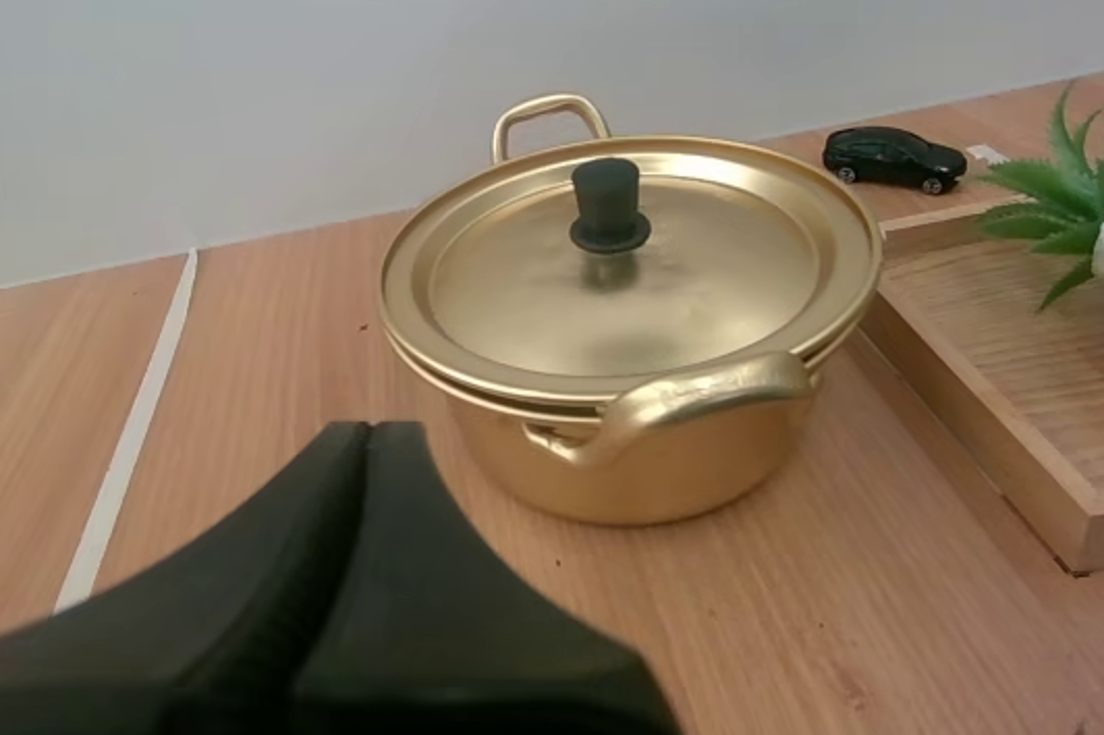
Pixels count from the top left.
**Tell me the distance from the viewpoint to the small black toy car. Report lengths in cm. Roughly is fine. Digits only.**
41

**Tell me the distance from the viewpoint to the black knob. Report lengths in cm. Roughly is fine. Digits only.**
27

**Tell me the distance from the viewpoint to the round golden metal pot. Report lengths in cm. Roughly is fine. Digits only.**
20

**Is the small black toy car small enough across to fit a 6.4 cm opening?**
yes

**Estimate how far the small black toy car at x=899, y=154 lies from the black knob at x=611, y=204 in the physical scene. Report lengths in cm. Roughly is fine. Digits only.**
23

